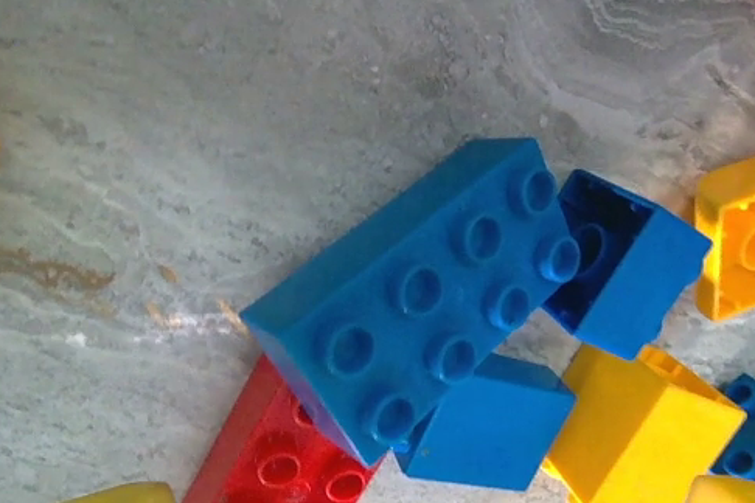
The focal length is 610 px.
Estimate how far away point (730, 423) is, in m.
0.155
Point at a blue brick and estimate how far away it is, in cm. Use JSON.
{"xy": [493, 429], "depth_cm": 15.1}
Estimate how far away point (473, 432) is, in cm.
15.0
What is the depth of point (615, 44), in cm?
13.7
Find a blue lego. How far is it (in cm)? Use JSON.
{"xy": [389, 320], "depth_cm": 10.6}
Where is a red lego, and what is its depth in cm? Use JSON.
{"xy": [275, 491], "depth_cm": 13.3}
